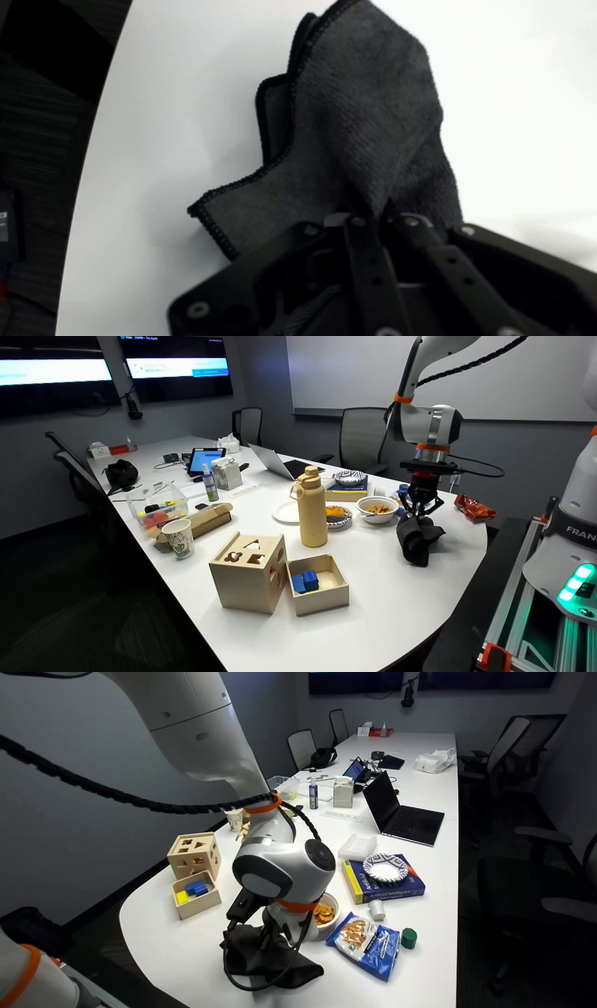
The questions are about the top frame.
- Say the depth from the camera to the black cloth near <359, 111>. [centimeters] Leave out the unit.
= 13.3
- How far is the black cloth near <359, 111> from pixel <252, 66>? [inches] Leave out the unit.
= 5.7
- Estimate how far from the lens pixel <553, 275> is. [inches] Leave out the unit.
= 3.8
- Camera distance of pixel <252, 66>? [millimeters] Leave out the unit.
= 253
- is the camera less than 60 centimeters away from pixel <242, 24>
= Yes
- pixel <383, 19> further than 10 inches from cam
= No
